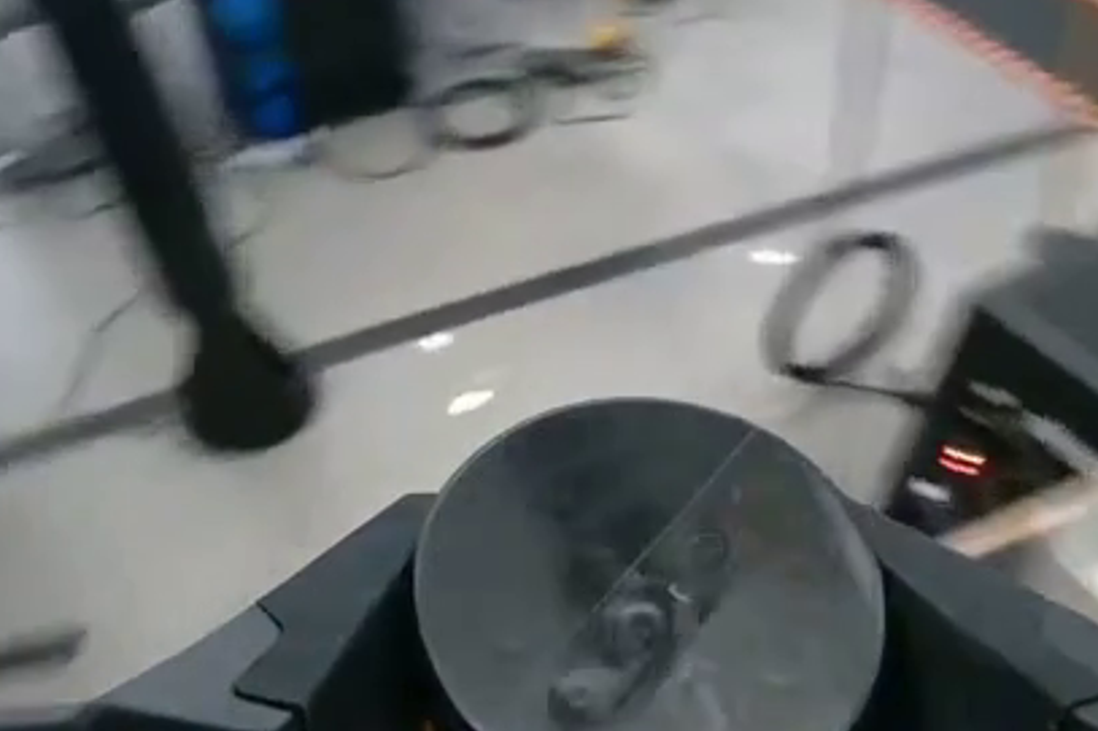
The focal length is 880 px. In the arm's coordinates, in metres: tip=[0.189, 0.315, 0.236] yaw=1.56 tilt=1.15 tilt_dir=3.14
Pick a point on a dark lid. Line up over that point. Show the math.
Dark lid: pixel (648, 608)
Spot straight below the gripper: (613, 546)
Offset right in the picture ≈ 0.001 m
Offset up in the picture ≈ -0.022 m
Picture right, in the arm's axes = (cos(yaw), sin(yaw)) = (cos(1.56), sin(1.56)) = (0.011, 1.000)
Picture up, in the arm's axes = (-sin(yaw), cos(yaw)) = (-1.000, 0.011)
Move = offset right * picture right + offset up * picture up = 0.001 * (0.011, 1.000) + (-0.022) * (-1.000, 0.011) = (0.022, 0.001) m
Target = tip + move = (0.189, 0.315) + (0.022, 0.001) = (0.211, 0.316) m
Length of the move = sqrt(0.022^2 + 0.001^2) = 0.022 m
Already lined up (within 0.02 m)? 0.022 >= 0.02, so no
